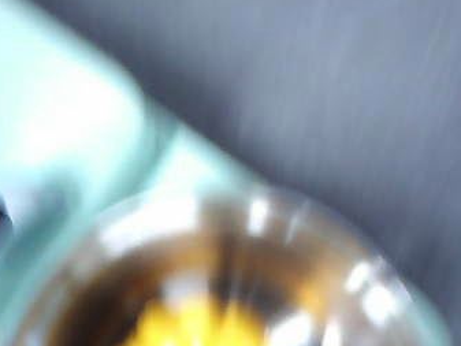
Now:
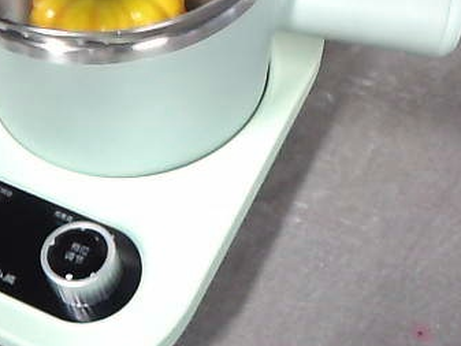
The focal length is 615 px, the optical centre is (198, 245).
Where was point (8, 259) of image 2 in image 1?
out of view
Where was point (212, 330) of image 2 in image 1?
out of view
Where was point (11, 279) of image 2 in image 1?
out of view
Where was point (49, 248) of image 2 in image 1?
out of view
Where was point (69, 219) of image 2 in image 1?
out of view
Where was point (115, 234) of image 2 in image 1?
out of view
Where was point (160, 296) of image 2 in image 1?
out of view
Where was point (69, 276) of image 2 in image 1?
out of view
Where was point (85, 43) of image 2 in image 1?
out of view
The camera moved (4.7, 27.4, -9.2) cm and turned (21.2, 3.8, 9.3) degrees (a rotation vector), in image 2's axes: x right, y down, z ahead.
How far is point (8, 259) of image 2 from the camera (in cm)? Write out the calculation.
In image 1: out of view, so can't triangulate
Depth ≈ 28.6 cm
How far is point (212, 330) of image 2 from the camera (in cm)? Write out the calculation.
In image 1: out of view, so can't triangulate
Depth ≈ 32.7 cm
